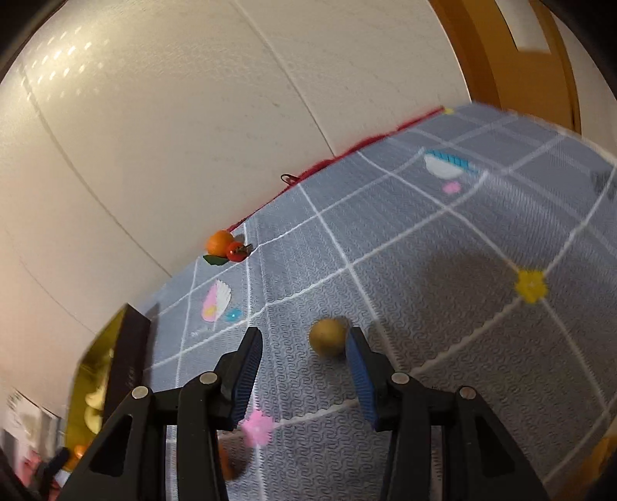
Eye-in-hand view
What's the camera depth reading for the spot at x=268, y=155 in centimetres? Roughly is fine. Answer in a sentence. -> It's roughly 35 cm from the lens.
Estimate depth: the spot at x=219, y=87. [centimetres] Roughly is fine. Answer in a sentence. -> It's 27 cm away.
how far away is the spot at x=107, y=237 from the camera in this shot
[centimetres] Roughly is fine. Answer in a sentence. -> The spot at x=107, y=237 sits about 36 cm away.
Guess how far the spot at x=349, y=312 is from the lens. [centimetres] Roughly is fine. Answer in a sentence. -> Its depth is about 17 cm.
